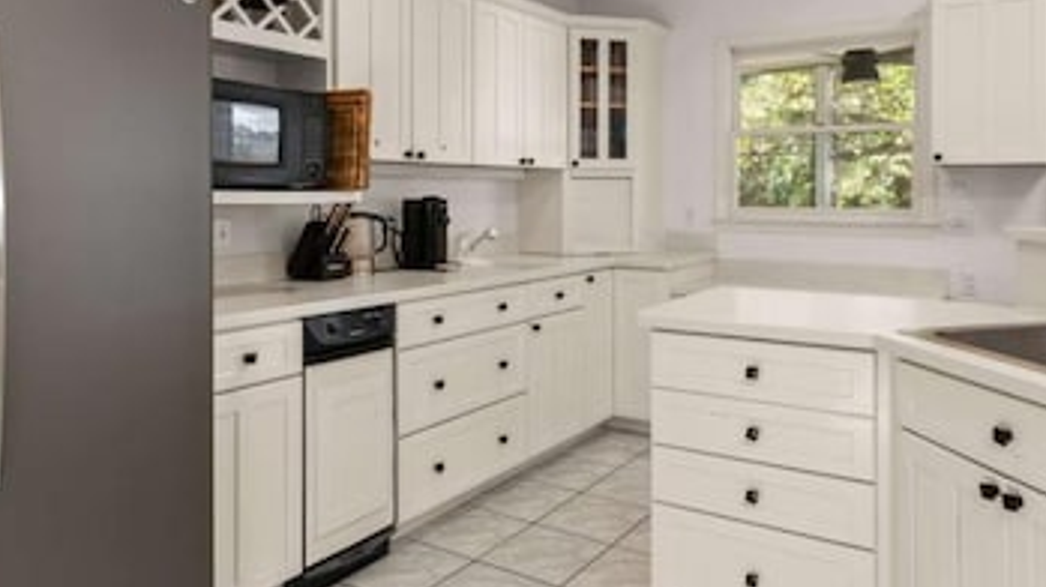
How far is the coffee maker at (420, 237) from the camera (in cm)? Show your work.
Opposite edges: (424, 196), (424, 270)
True size ≈ 34.8 cm
Apparent size = 270 - 196 = 74 px
Focal length ≈ 750 px
Depth = focal length × true size / apparent size = 750 × 34.8 / 74 = 352.7 cm
